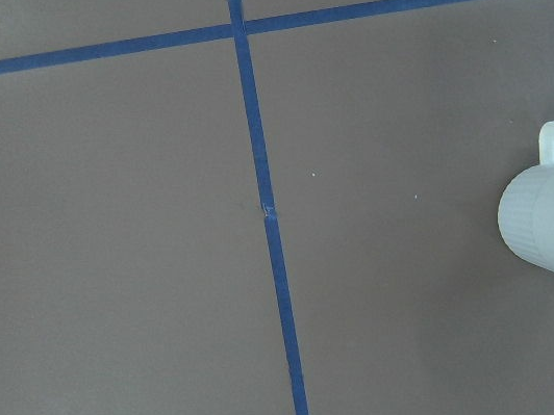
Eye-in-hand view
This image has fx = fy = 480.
How far back from the lens is point column 191, row 160 in metres?
0.362
what depth is point column 509, row 368 at
I need it in metres.
0.364
For the log: distance between point column 106, row 99 and point column 406, row 395 in metres?
0.317
What depth would a depth sensor at the camera report for point column 531, row 391 in metres?
0.365
how far between point column 531, row 391 and point column 509, row 368
I need it in metres.
0.026
Between point column 409, row 93 and point column 191, row 160, how far is it in metres?
0.170
Give me the range from the camera to point column 406, row 395. I need it in metres.
0.366
